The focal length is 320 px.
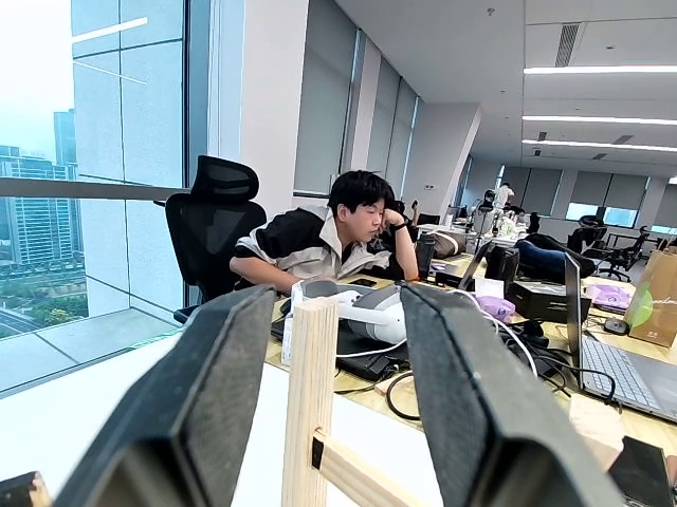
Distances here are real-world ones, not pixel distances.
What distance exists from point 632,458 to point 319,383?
510 mm

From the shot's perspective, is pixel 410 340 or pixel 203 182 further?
pixel 203 182

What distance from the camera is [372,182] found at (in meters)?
1.119

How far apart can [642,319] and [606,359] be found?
0.352 meters

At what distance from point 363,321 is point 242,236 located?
850 mm

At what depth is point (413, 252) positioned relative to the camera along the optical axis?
1295 mm

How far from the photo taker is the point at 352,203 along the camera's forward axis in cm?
113.2

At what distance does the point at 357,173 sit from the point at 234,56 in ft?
2.841

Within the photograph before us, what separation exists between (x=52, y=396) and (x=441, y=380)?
0.579 metres

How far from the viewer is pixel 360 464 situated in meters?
0.219

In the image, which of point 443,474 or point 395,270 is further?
point 395,270

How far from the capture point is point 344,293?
82.2 centimetres

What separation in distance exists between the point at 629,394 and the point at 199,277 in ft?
3.936

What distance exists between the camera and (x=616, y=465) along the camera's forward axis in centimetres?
43.7

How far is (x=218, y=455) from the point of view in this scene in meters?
0.065

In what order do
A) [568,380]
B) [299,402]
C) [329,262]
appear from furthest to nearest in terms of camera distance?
[329,262] > [568,380] > [299,402]

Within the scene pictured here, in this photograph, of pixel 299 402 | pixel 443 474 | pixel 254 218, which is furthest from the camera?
pixel 254 218

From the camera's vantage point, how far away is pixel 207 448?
0.197 feet

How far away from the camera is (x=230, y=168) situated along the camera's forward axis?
125.1cm

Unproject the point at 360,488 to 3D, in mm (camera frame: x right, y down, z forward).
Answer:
(14, 141, 210)

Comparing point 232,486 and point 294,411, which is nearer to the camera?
point 232,486

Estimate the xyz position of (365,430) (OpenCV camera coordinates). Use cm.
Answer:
(3.8, 22.0, 44.9)

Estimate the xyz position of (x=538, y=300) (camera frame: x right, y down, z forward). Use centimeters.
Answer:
(64.0, 8.8, 102.7)
